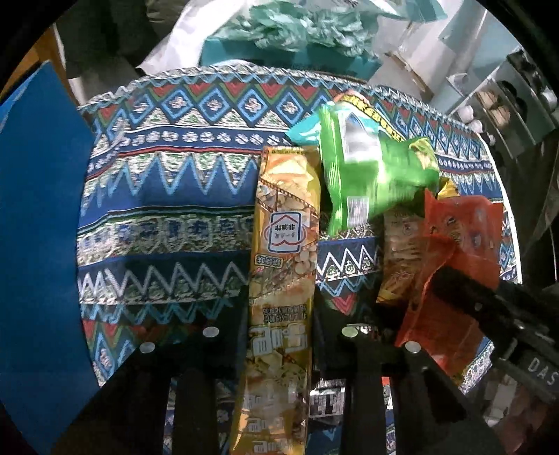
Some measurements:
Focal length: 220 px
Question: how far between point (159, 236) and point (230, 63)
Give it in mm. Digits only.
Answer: 293

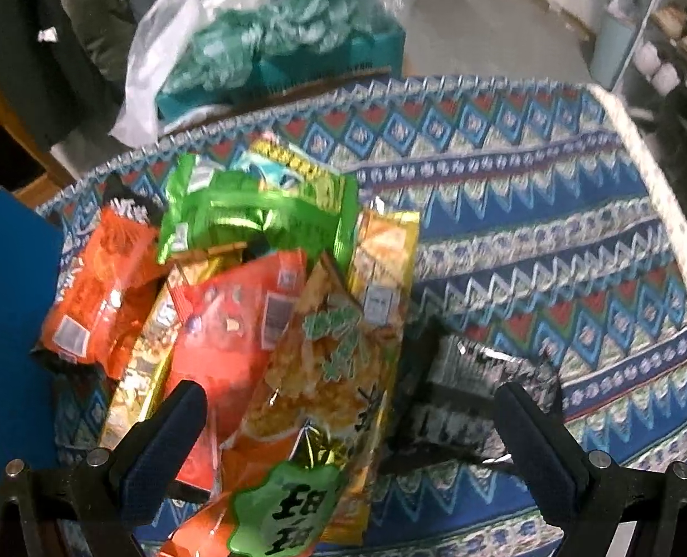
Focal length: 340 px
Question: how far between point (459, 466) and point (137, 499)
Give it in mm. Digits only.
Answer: 192

